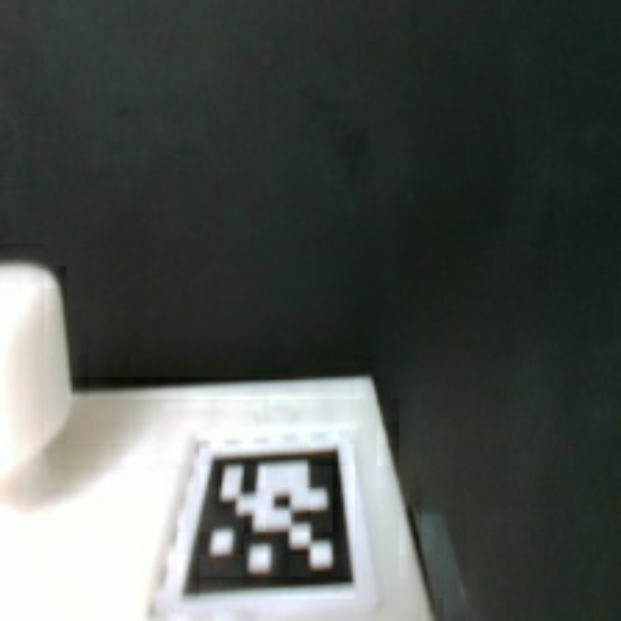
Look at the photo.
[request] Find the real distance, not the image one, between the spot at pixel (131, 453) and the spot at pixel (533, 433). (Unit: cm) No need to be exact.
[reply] ~9 centimeters.
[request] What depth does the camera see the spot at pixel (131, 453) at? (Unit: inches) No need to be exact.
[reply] ~3 inches.
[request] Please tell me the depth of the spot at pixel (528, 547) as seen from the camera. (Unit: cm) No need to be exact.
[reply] ~11 centimeters.
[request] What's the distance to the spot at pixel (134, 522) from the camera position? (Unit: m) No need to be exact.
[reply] ~0.06 meters.
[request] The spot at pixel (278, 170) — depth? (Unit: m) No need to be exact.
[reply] ~0.09 meters.
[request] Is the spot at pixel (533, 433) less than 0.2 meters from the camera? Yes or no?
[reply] Yes.
